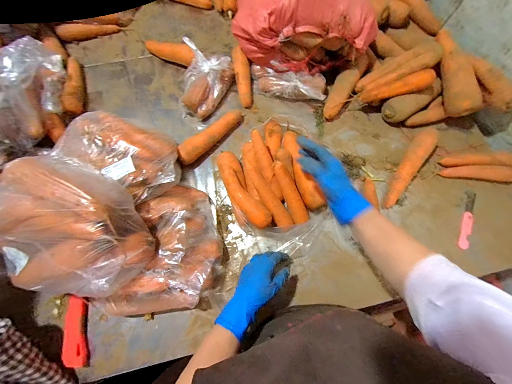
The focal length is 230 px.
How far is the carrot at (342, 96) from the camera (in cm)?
62.9
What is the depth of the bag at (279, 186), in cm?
51.9
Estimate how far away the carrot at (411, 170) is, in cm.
56.0
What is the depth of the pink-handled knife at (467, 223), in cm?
54.5
